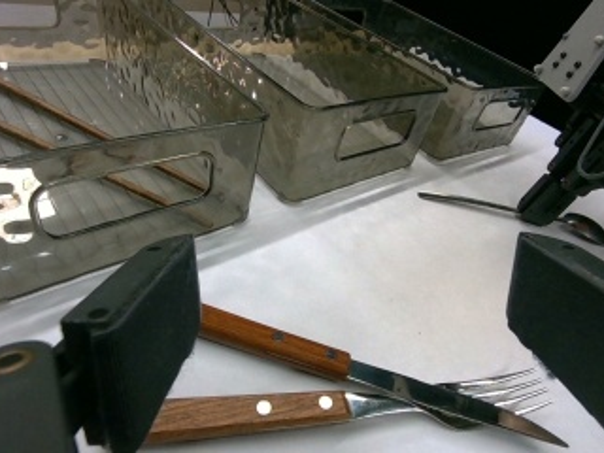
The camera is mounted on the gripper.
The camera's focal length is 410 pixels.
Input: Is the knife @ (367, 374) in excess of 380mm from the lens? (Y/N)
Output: N.
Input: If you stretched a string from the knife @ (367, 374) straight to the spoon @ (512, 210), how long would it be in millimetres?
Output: 237mm.
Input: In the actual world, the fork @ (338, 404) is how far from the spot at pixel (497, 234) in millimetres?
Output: 216mm.
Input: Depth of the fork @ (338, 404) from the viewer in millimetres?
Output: 177mm.
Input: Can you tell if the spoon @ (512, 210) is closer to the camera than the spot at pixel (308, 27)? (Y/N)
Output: Y.
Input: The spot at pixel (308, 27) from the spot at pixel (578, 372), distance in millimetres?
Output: 462mm.
